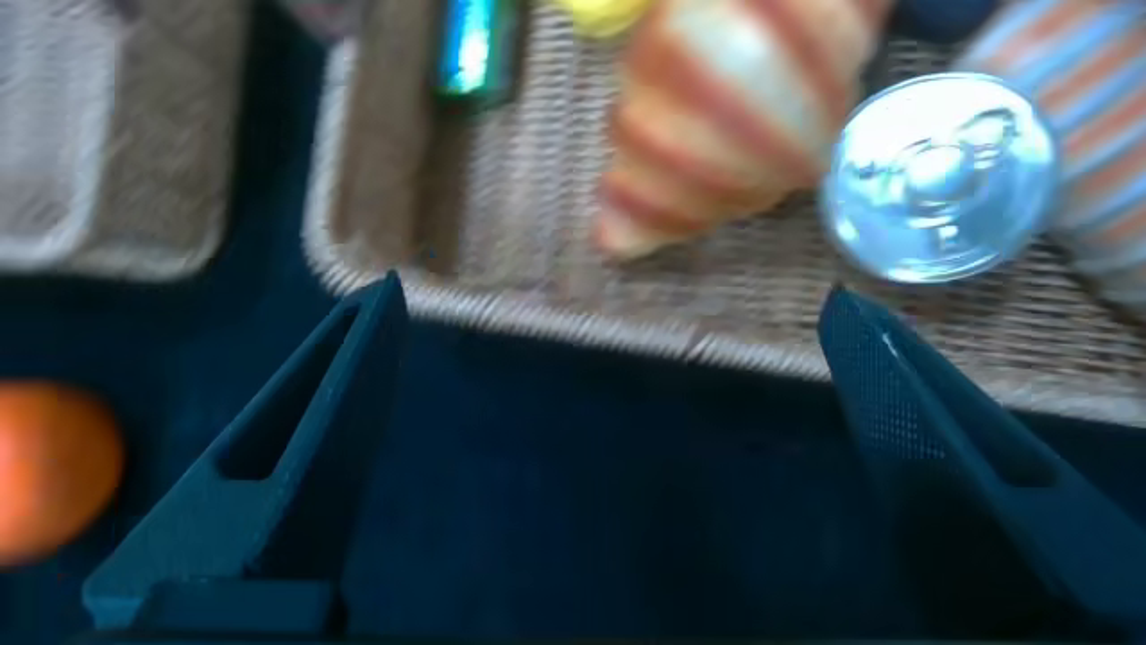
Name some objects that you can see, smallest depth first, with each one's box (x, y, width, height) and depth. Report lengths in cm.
1. dark blue object: [820, 290, 326, 335]; 8.5 cm
2. orange striped seashell: [594, 0, 298, 260]; 17.2 cm
3. clear glass object: [820, 73, 240, 210]; 18.3 cm
4. orange striped seashell: [956, 0, 190, 294]; 18.4 cm
5. woven wicker basket: [0, 0, 251, 281]; 21.6 cm
6. green battery: [437, 0, 86, 104]; 23.1 cm
7. orange ball: [0, 382, 125, 184]; 24.5 cm
8. woven wicker basket: [304, 0, 842, 426]; 25.3 cm

